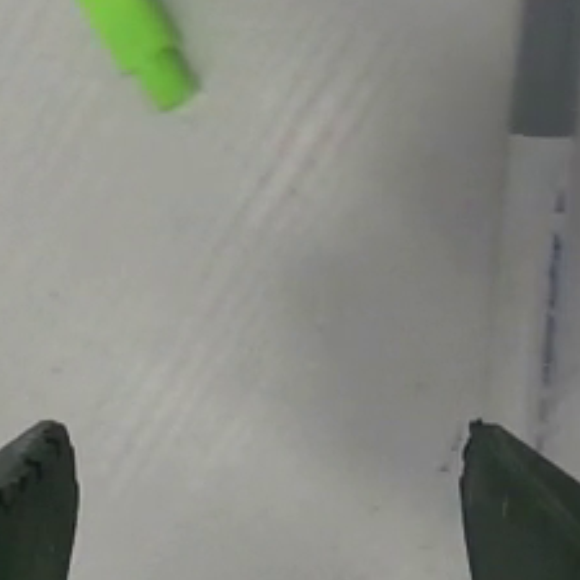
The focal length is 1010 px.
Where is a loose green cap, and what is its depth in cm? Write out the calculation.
Pixel: (135, 19)
Opposite edges: (99, 38), (163, 0)
Span in pixels = sqrt((163 - 99)**2 + (38 - 0)**2) = 74 px
Real span ~ 1.6 cm
Depth = focal length * real span / span in pixels = 1010 * 1.6 / 74 = 21.8 cm
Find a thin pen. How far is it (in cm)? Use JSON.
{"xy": [540, 189], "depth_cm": 20.9}
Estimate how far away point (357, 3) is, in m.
0.211
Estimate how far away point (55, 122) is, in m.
0.235
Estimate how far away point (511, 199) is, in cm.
21.2
